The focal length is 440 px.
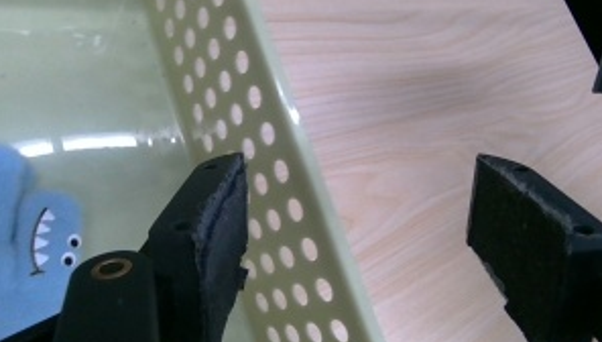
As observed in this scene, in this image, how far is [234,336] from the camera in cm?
20.5

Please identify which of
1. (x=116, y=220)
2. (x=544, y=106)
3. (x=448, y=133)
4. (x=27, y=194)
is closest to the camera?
(x=27, y=194)

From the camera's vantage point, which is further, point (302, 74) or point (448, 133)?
point (448, 133)

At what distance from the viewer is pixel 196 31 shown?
19.5 cm

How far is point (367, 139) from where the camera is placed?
28.7 centimetres

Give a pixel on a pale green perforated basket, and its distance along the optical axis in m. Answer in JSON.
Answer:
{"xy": [287, 167], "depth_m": 0.161}

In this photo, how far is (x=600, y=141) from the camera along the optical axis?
45.8cm

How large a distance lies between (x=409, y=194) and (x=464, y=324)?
8.9 cm

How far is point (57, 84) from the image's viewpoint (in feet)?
0.659

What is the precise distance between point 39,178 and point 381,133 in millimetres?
197

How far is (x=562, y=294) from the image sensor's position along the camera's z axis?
0.064m

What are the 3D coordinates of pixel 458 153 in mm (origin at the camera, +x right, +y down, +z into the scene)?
(120, -13, 330)

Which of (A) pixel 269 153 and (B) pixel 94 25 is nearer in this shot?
(A) pixel 269 153

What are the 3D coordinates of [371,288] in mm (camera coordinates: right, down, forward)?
(40, 67, 252)

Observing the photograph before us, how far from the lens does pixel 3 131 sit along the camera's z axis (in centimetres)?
18.5

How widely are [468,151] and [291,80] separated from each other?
15.6 cm

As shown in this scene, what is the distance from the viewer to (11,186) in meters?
0.168

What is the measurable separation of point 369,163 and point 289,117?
0.437ft
